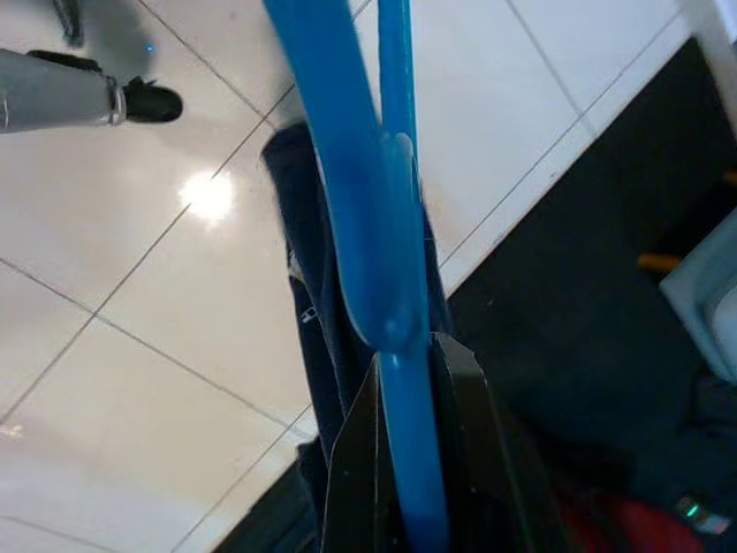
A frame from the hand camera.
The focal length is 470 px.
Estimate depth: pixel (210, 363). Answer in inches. 43 in
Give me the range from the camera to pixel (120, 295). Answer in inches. 38 in
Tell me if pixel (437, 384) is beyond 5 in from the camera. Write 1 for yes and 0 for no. 0
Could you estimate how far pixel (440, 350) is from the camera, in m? 0.09 m
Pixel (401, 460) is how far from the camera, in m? 0.07 m
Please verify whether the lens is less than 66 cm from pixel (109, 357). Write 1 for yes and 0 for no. 0
